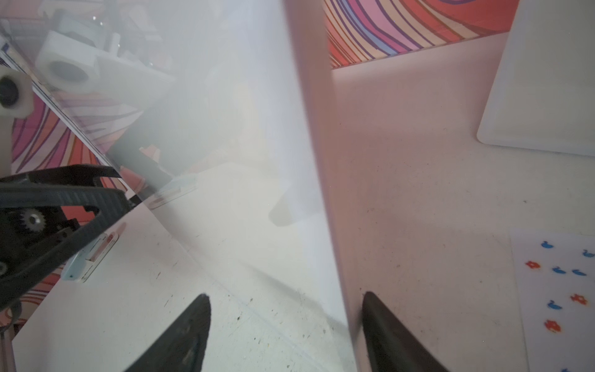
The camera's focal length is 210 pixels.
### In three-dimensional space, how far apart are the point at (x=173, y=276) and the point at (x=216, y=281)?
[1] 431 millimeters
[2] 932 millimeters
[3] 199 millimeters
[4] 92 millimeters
[4] 92 millimeters

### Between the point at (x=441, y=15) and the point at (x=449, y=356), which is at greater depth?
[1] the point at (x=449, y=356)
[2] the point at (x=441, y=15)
[2] the point at (x=441, y=15)

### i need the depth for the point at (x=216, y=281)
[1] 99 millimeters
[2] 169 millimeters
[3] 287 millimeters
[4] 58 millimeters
[3] 287 millimeters

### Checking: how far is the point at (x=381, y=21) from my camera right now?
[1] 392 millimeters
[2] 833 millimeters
[1] 392 millimeters

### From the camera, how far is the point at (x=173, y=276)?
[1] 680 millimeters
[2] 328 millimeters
[2] 328 millimeters

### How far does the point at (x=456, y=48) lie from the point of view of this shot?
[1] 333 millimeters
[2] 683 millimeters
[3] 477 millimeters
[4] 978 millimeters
[1] 333 millimeters

